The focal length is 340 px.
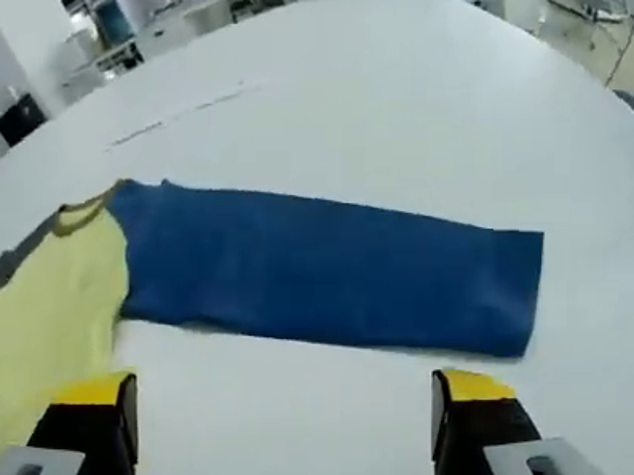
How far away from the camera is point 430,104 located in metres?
0.314

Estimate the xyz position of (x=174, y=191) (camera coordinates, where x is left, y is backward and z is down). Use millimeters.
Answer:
(147, -328, -48)

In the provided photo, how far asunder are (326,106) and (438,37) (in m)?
0.243

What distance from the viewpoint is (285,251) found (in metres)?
0.239

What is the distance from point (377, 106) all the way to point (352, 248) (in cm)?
18.6

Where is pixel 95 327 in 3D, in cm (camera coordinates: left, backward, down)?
(17.8, -22.5, 7.5)

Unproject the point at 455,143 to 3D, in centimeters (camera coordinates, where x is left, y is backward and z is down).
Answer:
(-12.1, -26.8, -8.0)

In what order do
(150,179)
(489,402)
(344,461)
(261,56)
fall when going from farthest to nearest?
(261,56) > (150,179) > (344,461) > (489,402)

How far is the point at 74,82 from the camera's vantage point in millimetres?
2230

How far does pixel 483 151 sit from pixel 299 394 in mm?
231

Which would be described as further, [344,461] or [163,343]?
[163,343]

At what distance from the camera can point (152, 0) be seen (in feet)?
9.692

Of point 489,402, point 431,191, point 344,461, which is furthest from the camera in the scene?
point 431,191

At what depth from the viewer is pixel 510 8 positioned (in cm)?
187.6

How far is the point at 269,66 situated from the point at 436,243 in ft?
1.418

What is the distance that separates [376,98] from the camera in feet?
1.133

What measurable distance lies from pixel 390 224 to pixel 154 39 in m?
2.411

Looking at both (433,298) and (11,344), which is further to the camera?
(11,344)

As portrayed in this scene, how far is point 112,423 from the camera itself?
0.221ft

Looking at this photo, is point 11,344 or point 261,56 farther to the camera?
point 261,56

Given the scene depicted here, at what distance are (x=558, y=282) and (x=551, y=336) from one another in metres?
0.036

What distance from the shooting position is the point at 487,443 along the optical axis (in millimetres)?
70

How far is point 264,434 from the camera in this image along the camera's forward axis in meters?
0.162
